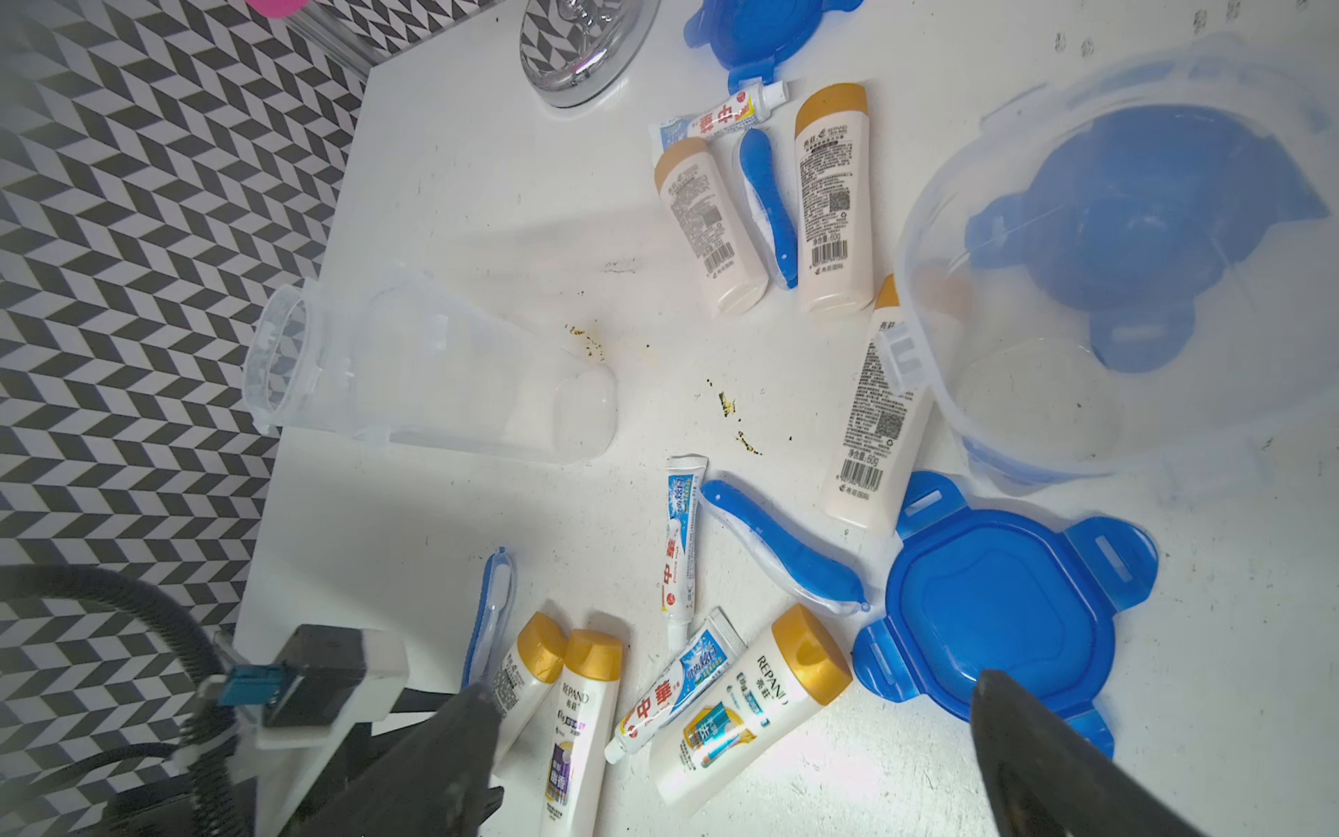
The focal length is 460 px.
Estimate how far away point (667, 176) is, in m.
0.304
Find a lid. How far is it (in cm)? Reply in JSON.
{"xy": [1006, 594], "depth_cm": 19.5}
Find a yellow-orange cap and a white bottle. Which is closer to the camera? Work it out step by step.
Yellow-orange cap: at (816, 658), depth ≈ 21.5 cm
White bottle: at (834, 114), depth ≈ 25.6 cm
Depths: 21.5 < 25.6
Answer: yellow-orange cap
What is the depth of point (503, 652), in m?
0.332
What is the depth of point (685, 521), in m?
0.268
